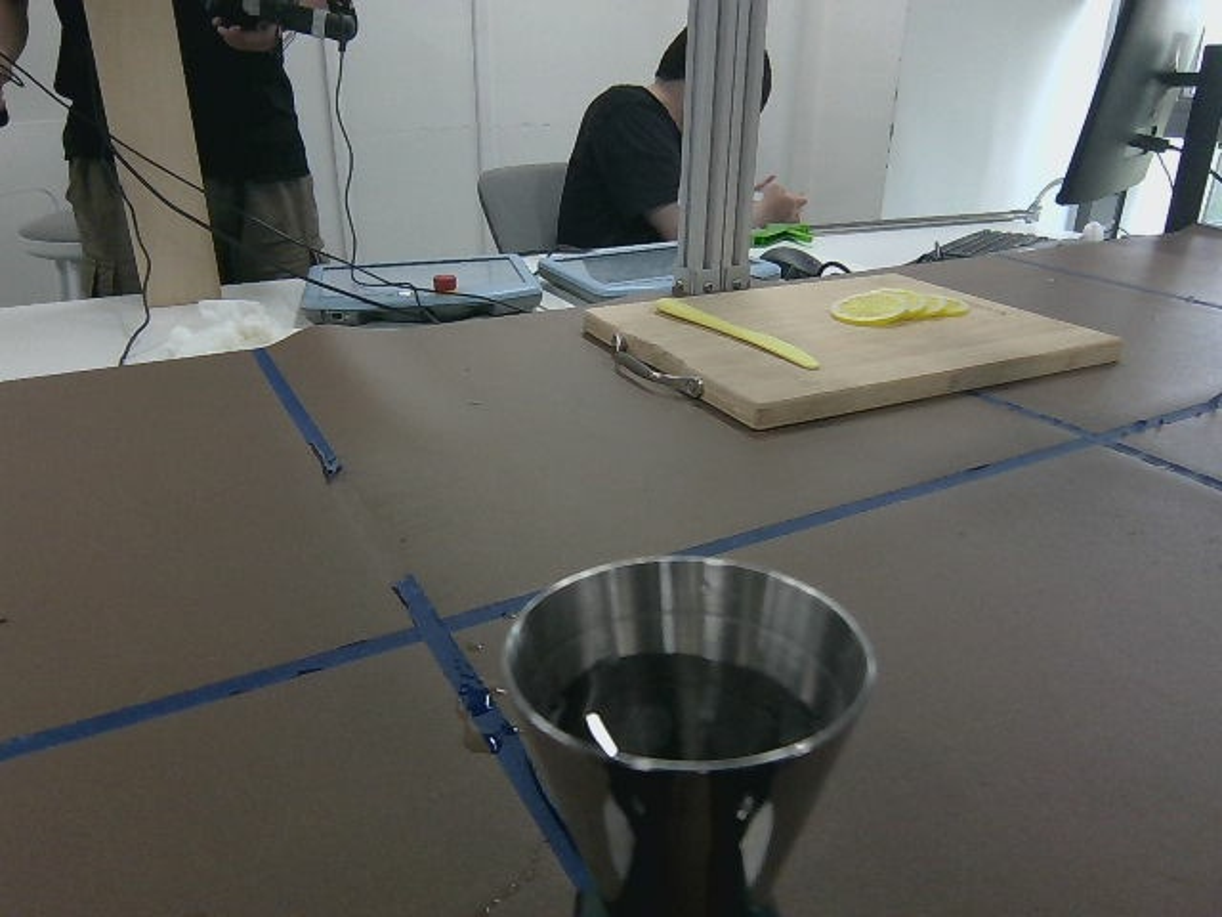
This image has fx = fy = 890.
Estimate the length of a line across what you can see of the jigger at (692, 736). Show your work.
Actual size: about 6.2 cm
Endpoints: (524, 736), (844, 736)
Size in the image = 844 - 524 = 320 px
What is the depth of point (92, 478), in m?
0.460
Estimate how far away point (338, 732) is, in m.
0.290
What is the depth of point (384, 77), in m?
2.408
